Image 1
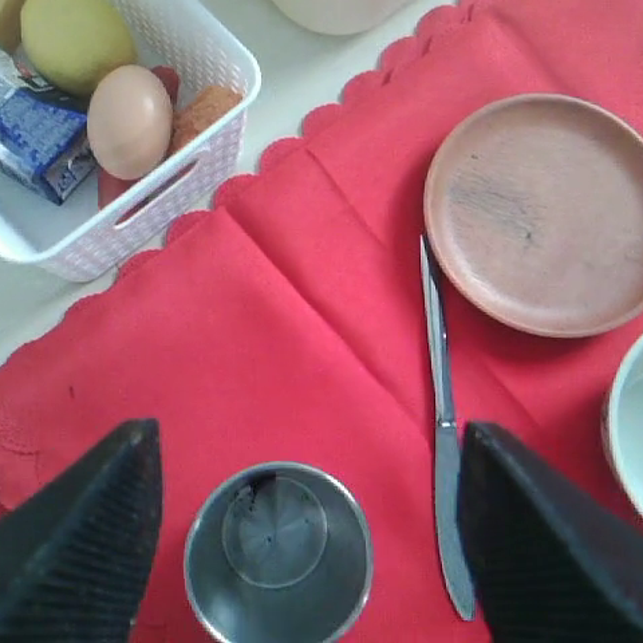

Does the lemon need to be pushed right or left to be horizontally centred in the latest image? Right.
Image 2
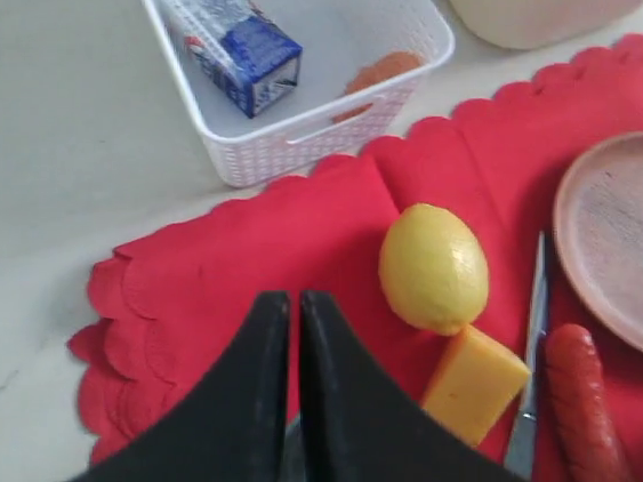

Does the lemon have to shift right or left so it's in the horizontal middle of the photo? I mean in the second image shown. Left.
